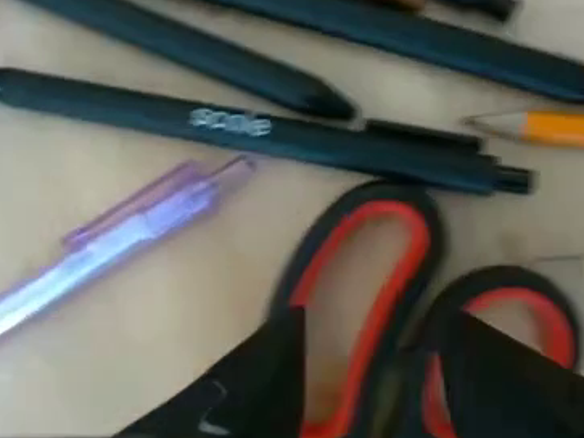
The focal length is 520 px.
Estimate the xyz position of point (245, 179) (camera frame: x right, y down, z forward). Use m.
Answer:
(-0.012, -0.010, 0.135)

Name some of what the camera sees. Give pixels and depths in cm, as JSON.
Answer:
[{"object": "pale purple pen", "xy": [42, 293], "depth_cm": 14.4}]

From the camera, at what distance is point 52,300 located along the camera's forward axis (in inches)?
5.66

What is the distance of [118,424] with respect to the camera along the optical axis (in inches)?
5.65

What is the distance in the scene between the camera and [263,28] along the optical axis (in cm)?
13.3

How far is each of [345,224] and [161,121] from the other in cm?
5.2

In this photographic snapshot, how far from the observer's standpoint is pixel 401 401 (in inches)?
5.06

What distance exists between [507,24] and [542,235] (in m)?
0.05

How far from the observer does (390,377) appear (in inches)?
5.11

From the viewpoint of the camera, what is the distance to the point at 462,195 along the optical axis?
5.04 inches

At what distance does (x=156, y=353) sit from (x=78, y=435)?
0.03 m

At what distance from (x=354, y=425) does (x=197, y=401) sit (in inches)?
2.93

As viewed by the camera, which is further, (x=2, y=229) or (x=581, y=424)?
(x=2, y=229)

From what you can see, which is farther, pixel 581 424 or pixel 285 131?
pixel 285 131

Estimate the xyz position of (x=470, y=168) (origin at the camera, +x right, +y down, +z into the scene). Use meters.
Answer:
(0.042, -0.012, 0.121)

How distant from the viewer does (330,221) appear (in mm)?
128

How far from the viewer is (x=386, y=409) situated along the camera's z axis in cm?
13.0
